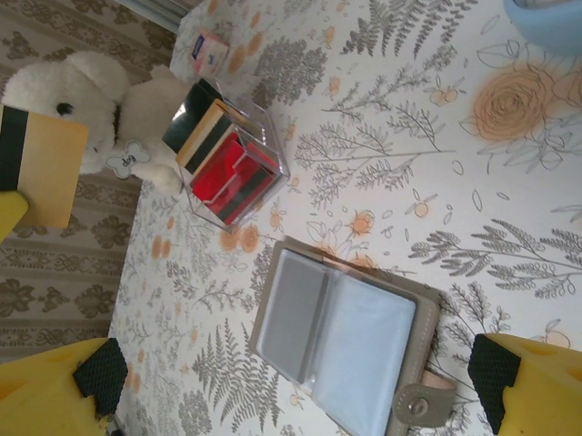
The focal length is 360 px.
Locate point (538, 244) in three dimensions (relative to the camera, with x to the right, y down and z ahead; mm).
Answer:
(123, 14, 177)

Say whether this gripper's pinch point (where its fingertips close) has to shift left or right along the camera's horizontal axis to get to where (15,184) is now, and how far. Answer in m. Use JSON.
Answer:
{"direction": "left", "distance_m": 0.195}

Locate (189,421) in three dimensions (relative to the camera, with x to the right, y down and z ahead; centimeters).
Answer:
(-11.6, 22.7, 39.0)

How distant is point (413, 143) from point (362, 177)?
0.046m

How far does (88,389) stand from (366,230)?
20.7 centimetres

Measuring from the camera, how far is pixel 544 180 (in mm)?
180

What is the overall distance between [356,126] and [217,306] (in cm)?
24.1

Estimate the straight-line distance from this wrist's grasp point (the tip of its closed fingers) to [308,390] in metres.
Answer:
0.190

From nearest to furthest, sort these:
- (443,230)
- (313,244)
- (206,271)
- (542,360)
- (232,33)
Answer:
1. (542,360)
2. (443,230)
3. (313,244)
4. (206,271)
5. (232,33)

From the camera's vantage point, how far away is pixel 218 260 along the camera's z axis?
0.407m

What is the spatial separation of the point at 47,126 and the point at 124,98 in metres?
0.207

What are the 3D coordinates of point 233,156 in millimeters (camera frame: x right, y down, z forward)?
(-58, -58, 340)

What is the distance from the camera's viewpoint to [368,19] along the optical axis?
0.976 ft

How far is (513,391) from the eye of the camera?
78mm

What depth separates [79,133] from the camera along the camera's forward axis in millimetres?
250

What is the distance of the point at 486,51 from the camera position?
21.5 centimetres

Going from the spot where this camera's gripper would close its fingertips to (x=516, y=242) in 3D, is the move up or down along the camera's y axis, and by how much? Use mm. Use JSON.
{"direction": "up", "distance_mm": 22}

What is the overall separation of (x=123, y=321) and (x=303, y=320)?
0.462m

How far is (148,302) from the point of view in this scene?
541 millimetres

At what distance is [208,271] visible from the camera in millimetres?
421

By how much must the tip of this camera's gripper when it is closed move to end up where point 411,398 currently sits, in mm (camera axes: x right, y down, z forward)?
(56, 53, 79)

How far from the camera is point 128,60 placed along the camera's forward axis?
698 mm

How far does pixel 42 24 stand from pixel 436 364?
0.776 metres

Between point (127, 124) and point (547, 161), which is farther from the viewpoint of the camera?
point (127, 124)

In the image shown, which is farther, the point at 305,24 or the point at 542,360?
the point at 305,24

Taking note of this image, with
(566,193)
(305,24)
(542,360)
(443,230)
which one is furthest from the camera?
(305,24)

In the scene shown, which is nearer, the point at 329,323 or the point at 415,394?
the point at 415,394
